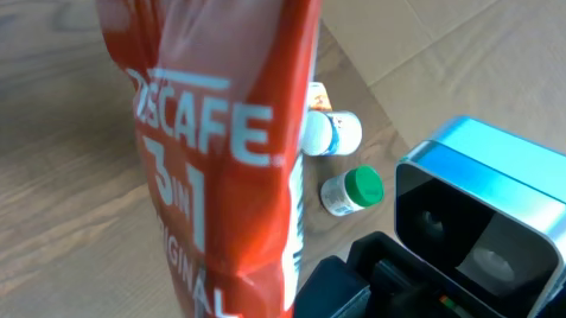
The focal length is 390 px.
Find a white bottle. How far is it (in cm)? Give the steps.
Location: (332, 127)
Edges: (331, 112), (331, 154)
Span in the image = 154 - 112 = 42 px
True span: about 7.1 cm
Depth = focal length * true span / span in the image = 390 * 7.1 / 42 = 65.9 cm
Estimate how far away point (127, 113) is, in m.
0.52
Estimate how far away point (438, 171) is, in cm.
9.8
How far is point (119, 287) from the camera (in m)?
0.45
